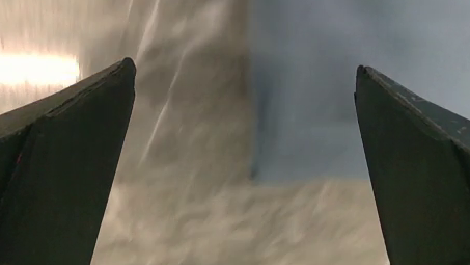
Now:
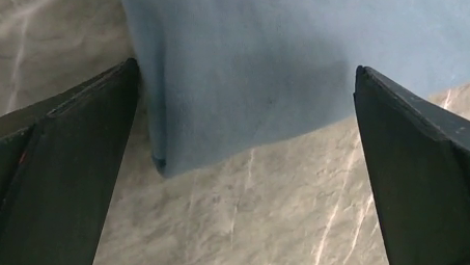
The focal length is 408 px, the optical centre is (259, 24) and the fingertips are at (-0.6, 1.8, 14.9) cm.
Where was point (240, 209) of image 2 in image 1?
[309, 227]
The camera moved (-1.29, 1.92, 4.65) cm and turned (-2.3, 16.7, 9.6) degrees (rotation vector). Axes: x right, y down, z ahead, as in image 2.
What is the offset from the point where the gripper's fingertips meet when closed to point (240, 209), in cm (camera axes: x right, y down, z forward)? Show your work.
Match in image 1: (309, 227)
Lens distortion: small
With the camera's turn undone = (309, 227) rotated by (2.3, -16.7, -9.6) degrees = (221, 205)
Parallax in x = 221 - 240 = -19 px
Pixels from centre = 221 - 259 = -38 px
Depth = (focal length * move right - pixels from centre * move ahead) / parallax = (408 * (-1.29) - (-38) * 4.65) / (-19) = (-526.32 - (-176.7)) / (-19) = -349.62 / (-19) = 18.4 cm
Right of the camera = (x - centre x) * depth / focal length = (240 - 259) * 18.4 / 408 = -0.9 cm
Down from the camera = (y - centre y) * depth / focal length = (209 - 24) * 18.4 / 408 = 8.3 cm
Offset = (right, down, depth) - fingertips = (-0.9, 8.3, 18.4) - (-0.6, 1.8, 14.9) = (-0.3, 6.5, 3.5) cm
Between the fingers? no
